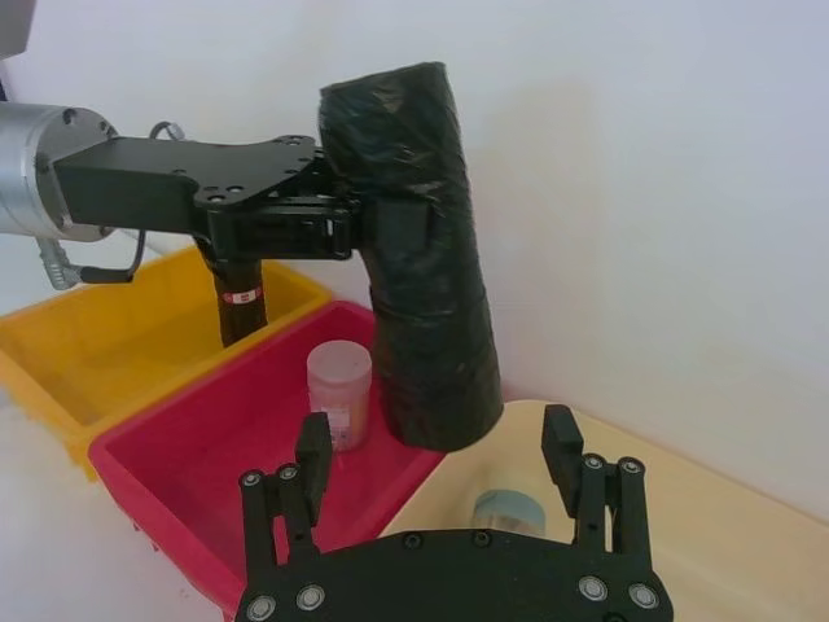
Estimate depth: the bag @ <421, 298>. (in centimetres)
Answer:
About 19.2 cm.
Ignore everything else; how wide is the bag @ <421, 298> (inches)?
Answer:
It's about 1.6 in across.
